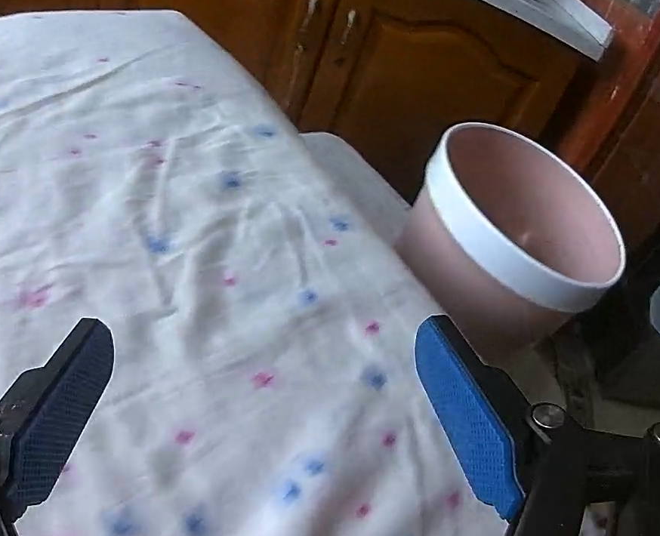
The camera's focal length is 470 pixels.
Depth-wise, pixel (624, 63) or pixel (187, 36): which comes first? -> Pixel (187, 36).
How much distance separates the camera from pixel (654, 162)? -> 59.0 centimeters.
am i right that pixel (324, 516) is further from camera than pixel (48, 165) -> Nope.
If you measured from the camera, how much farther would pixel (423, 145) be than pixel (360, 380)? -> 65.6 centimeters.
I want to know how far pixel (360, 380) is from pixel (48, 165). -> 22.5 centimeters.
how far apart pixel (324, 516) and pixel (187, 36) -> 41.8 centimeters.
I want to know how far pixel (654, 162) is from pixel (423, 145). -> 45.5 centimeters.
